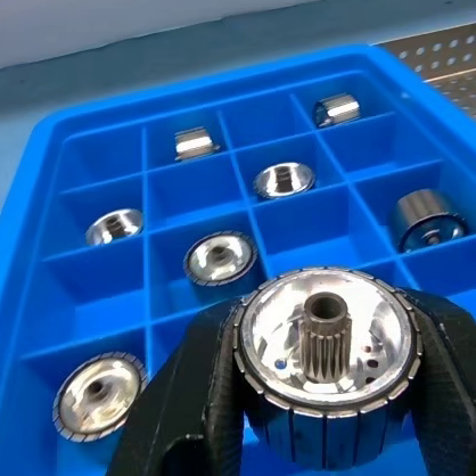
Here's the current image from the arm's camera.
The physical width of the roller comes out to 0.031 metres.
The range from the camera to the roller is 0.079 metres.
